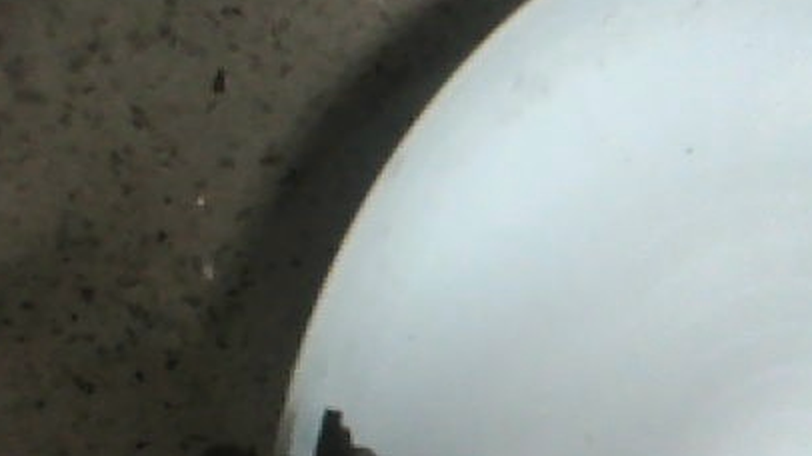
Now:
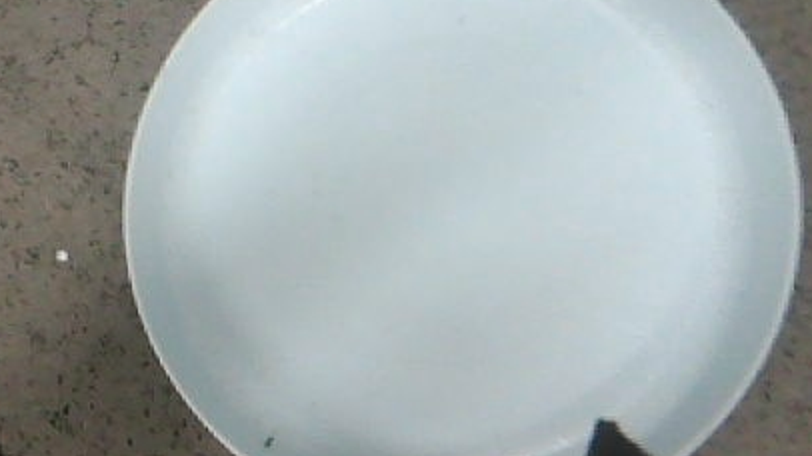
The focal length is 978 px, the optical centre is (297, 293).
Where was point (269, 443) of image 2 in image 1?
out of view
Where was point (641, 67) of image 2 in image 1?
out of view
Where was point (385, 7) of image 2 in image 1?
[732, 101]
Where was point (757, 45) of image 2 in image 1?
out of view
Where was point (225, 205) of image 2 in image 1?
[404, 433]
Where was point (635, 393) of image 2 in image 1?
out of view
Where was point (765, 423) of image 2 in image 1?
out of view
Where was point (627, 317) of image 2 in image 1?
out of view
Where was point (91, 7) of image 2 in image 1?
out of view
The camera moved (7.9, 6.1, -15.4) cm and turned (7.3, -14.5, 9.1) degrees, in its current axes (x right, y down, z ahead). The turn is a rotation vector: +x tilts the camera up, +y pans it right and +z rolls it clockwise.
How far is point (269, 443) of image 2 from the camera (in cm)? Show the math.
In image 1: out of view, so can't triangulate
Depth ≈ 27.3 cm
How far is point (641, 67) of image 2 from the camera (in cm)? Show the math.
In image 1: out of view, so can't triangulate
Depth ≈ 28.8 cm
